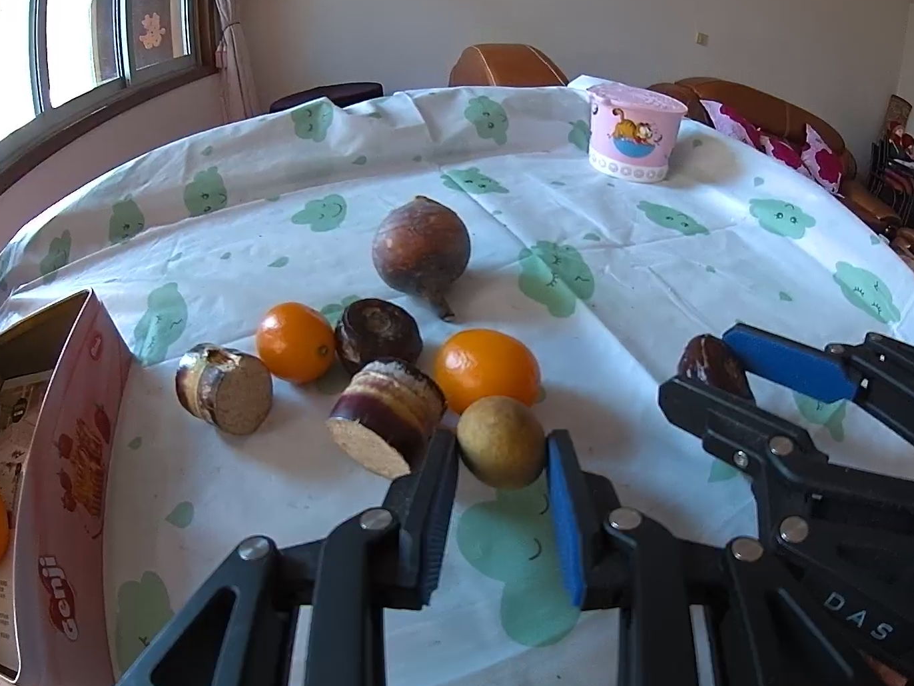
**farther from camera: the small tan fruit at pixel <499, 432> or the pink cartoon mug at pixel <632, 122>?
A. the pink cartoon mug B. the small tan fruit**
A

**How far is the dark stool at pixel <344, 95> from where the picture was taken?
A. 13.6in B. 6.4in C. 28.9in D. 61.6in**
D

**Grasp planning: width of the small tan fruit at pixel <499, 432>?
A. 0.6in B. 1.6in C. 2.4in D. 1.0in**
D

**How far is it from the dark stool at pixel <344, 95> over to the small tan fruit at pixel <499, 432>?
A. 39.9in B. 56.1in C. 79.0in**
C

